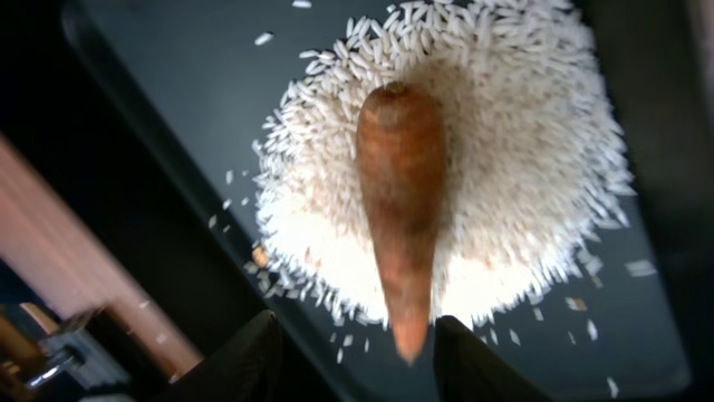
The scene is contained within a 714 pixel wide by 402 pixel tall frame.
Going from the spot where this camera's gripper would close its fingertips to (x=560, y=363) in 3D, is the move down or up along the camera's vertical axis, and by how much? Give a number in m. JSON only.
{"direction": "down", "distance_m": 0.035}

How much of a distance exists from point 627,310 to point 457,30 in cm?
11.8

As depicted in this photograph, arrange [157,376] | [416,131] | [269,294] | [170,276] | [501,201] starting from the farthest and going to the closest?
[157,376]
[269,294]
[170,276]
[501,201]
[416,131]

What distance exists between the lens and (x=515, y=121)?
4.36 inches

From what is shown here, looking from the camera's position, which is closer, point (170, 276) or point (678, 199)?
point (678, 199)

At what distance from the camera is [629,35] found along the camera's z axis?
95 millimetres

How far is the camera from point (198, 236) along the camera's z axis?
0.571ft

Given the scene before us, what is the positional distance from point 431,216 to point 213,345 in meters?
0.123

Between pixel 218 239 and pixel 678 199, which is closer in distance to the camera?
pixel 678 199

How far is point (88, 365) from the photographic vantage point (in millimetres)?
254

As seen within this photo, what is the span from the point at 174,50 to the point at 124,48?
2.5 cm

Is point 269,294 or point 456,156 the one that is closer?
point 456,156

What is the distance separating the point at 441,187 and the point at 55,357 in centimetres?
30.2

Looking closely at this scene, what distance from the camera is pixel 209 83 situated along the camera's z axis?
138mm

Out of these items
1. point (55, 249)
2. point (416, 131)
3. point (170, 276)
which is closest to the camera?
point (416, 131)

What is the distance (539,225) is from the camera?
12.4 centimetres

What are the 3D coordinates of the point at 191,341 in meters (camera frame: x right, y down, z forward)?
(-0.075, 0.062, 0.162)

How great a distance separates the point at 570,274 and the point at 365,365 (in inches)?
4.47

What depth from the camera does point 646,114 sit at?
103 millimetres

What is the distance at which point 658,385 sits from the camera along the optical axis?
0.144 metres

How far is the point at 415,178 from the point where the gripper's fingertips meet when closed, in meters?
0.045

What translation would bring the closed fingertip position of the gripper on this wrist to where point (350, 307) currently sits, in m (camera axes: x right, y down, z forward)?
(-0.002, 0.017, 0.079)

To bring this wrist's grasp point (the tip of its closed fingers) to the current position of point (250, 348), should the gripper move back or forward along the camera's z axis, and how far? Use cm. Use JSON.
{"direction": "back", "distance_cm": 2.4}

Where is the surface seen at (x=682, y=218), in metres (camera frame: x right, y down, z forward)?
(0.102, 0.005, 0.112)

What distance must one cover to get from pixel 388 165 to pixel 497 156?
0.127ft

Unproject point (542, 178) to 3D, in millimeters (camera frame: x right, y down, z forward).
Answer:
(60, -8, 117)

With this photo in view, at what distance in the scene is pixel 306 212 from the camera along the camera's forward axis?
15.3 centimetres
